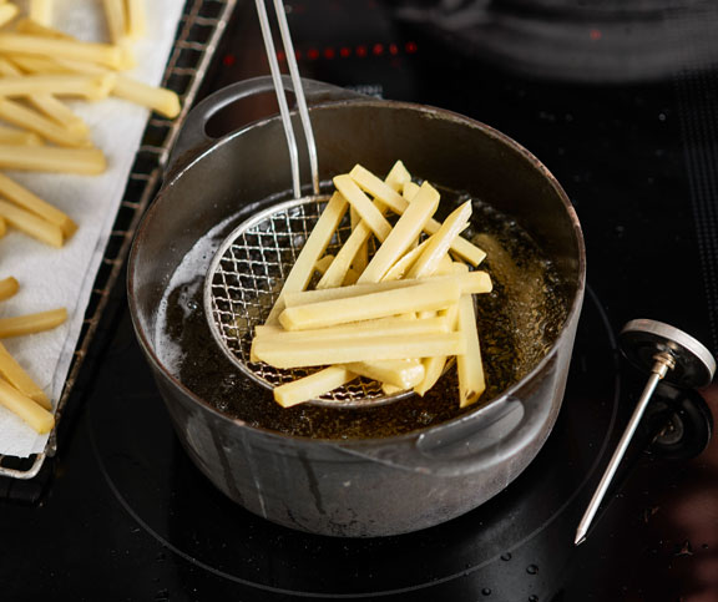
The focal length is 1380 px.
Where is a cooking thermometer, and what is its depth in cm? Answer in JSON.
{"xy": [661, 364], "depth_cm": 72.1}
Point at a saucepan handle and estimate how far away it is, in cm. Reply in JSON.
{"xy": [476, 435], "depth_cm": 60.7}
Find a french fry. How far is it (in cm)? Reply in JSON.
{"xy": [359, 350], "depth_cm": 65.5}
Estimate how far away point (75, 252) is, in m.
0.830
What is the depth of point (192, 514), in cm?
71.7
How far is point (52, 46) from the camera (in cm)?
87.5
